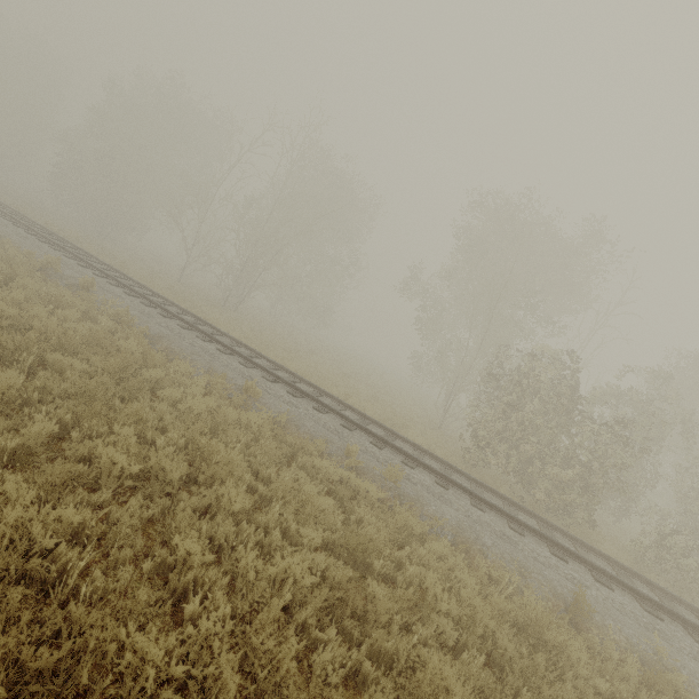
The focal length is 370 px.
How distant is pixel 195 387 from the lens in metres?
8.68

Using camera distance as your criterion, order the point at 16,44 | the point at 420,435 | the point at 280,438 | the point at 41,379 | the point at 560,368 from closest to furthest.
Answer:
the point at 41,379 → the point at 280,438 → the point at 560,368 → the point at 420,435 → the point at 16,44

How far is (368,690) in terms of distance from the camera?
354 cm

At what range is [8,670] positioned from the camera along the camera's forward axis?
251 cm

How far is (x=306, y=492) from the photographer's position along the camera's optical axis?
22.1 feet

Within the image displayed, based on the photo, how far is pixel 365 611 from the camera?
16.2 ft

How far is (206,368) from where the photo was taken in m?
10.5

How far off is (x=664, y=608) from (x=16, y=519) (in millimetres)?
11943

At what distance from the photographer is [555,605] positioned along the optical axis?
7.02 meters

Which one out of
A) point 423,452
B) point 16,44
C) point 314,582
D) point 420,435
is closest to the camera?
point 314,582

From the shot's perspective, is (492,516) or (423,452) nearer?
(492,516)

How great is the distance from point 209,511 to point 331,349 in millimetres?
27467

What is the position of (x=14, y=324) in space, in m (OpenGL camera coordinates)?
(-7.18, 0.54, -7.89)

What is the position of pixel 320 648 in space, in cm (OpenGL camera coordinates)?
(-30, -309, -381)

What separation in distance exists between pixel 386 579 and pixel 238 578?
106 inches

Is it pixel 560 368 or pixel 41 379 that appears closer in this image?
pixel 41 379

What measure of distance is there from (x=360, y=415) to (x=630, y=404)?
44.4 ft

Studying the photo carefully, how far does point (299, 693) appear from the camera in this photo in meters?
3.05

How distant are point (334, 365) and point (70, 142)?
34111 millimetres

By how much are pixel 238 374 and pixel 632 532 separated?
64.7ft

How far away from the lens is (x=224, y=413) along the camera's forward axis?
25.1ft
